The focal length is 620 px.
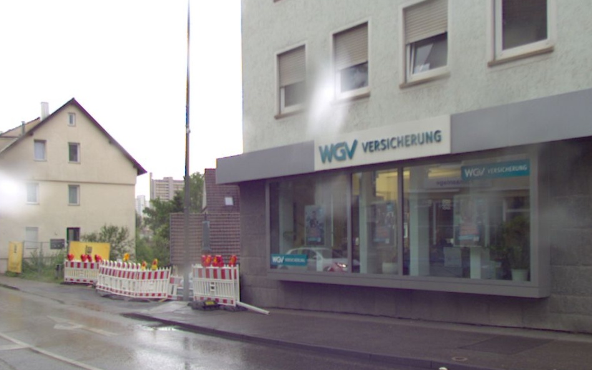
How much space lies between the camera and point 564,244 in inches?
393

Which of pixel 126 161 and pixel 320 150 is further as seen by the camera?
pixel 126 161

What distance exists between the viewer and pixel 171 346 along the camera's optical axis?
19.1 m

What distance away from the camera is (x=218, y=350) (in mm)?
15326

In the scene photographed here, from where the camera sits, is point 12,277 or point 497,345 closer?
point 497,345

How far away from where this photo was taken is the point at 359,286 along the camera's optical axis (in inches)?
494

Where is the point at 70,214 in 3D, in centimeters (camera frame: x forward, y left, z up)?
(4202, 1560, -194)

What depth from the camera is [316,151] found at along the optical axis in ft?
43.5

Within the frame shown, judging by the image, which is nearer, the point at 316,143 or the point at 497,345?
the point at 497,345

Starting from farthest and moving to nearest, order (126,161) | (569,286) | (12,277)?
(126,161) → (12,277) → (569,286)

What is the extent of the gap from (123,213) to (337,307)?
33.6 metres

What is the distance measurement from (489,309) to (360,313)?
2.99 meters

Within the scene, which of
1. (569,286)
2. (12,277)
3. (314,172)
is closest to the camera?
(569,286)

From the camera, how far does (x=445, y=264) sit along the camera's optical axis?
13.0 metres

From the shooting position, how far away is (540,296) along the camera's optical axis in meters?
9.91

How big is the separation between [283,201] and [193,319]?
138 inches

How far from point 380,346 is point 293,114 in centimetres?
675

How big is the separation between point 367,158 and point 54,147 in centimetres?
3456

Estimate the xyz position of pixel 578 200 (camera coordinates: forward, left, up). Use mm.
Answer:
(9896, -4310, -247)

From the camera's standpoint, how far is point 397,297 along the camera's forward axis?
12.3 m

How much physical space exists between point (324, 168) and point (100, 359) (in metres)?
34.4

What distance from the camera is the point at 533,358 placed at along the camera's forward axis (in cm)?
1012

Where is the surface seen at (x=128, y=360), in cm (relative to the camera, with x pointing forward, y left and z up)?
(4304, 1204, -1218)
